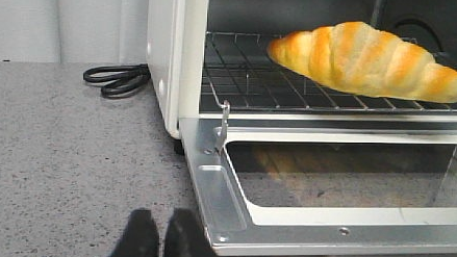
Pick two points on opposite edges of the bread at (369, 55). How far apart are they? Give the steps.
Real size: about 5.4 cm
Edge pixels: (361, 94), (375, 29)
Size in the image = sqrt((375 - 361)^2 + (94 - 29)^2) = 66 px
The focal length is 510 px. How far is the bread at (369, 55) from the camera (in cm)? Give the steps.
Distance from the camera = focal length * real size / size in the image = 510 * 5.4 / 66 = 41.7 cm
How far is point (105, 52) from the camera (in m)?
0.696
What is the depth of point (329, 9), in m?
0.619
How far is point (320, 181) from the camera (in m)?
0.427
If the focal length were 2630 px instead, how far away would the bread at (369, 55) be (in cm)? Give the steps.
Distance from the camera = focal length * real size / size in the image = 2630 * 5.4 / 66 = 215.2 cm
